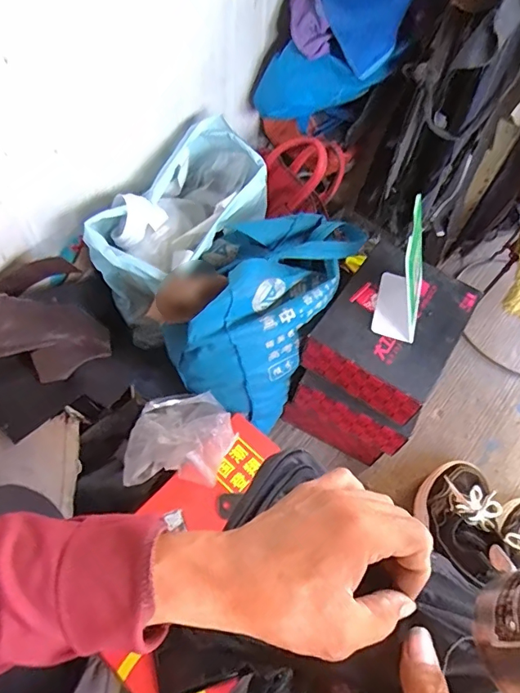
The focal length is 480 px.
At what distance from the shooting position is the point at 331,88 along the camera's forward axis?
0.708 meters

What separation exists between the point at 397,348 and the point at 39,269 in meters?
0.473

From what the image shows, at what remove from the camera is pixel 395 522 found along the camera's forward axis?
0.926ft

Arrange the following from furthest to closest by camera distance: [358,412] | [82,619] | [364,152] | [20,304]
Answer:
[364,152] > [358,412] > [20,304] > [82,619]

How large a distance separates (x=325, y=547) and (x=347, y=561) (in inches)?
0.51

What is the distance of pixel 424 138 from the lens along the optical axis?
66.5 centimetres

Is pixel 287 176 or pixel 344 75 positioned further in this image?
pixel 287 176

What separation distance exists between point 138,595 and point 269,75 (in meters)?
0.737

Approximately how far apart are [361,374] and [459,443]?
29.7 centimetres

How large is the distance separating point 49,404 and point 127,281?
0.221 m

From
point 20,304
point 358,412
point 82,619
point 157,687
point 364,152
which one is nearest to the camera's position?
point 82,619

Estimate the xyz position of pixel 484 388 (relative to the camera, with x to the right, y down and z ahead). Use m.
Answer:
(0.404, 0.076, 0.868)

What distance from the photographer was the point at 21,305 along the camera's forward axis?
0.595 meters

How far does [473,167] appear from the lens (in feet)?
2.308

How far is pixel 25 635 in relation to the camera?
0.264m

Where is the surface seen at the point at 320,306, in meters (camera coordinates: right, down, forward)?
(0.081, -0.053, 0.641)

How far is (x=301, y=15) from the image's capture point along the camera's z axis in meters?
0.667

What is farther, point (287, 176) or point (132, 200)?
point (287, 176)

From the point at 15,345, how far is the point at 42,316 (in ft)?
0.161

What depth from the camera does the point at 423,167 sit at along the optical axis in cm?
69.9

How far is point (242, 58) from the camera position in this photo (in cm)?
73.5

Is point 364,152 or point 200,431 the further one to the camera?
point 364,152

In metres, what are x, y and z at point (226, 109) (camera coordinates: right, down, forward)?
(-0.055, -0.386, 0.783)
